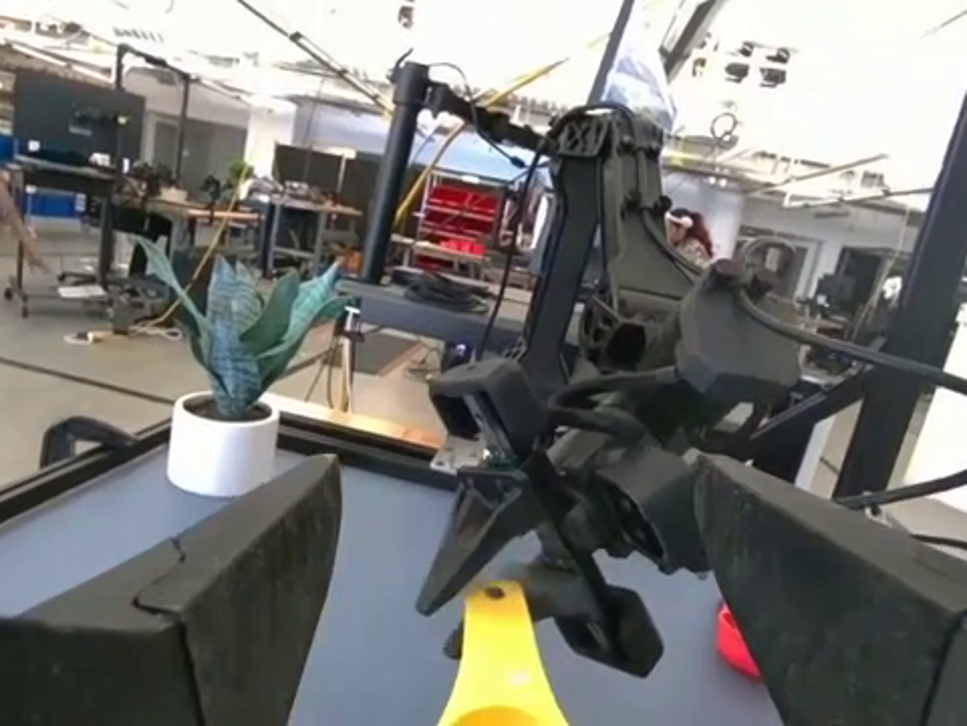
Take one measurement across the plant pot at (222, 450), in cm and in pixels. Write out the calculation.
Actual size ≈ 9.9 cm
Edge pixels: (169, 439), (275, 451)
Size in the image = √((275 − 169)² + (451 − 439)²) = 107 px
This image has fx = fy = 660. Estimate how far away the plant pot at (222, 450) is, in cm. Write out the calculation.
Distance = focal length × actual size ÷ size in the image = 660 × 9.9 ÷ 107 = 61.1 cm
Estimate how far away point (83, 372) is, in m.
3.521
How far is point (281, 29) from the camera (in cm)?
492.0
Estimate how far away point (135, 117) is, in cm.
442.2
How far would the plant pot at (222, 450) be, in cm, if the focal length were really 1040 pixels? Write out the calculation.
Distance = focal length × actual size ÷ size in the image = 1040 × 9.9 ÷ 107 = 96.2 cm
